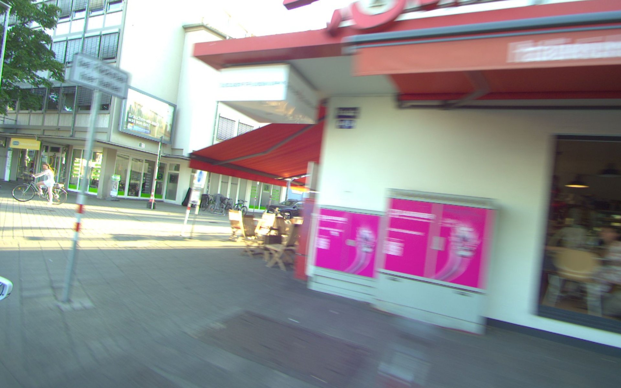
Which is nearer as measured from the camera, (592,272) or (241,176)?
(592,272)

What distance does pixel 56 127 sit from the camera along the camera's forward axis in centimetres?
2169

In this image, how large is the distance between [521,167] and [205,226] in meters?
12.5

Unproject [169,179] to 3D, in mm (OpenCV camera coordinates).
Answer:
(-10589, -1629, 23704)

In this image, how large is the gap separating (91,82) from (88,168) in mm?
22329

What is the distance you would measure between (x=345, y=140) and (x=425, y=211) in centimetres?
186

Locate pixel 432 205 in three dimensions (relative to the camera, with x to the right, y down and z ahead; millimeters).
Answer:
(1681, 39, 4441)

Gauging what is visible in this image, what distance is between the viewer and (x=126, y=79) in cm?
381

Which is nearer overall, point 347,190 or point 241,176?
point 347,190

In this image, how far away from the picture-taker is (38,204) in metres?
13.3

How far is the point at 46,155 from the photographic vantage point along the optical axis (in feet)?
72.6

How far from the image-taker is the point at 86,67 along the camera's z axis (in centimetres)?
346

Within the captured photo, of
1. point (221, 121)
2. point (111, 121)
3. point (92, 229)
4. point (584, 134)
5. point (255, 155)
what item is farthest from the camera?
point (221, 121)

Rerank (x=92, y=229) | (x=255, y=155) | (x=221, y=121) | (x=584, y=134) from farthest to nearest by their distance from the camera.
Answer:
1. (x=221, y=121)
2. (x=92, y=229)
3. (x=255, y=155)
4. (x=584, y=134)

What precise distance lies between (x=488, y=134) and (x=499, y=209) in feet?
3.53

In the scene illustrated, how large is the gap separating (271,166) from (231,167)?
120 centimetres

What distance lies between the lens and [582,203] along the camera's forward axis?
1061 centimetres

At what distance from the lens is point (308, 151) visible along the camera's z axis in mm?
8519

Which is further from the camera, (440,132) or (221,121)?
(221,121)

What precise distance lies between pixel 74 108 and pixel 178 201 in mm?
8560

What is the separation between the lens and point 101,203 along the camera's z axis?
1737cm

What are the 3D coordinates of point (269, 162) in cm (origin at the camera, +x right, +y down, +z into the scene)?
(-116, -107, 884)

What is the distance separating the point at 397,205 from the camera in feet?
15.2
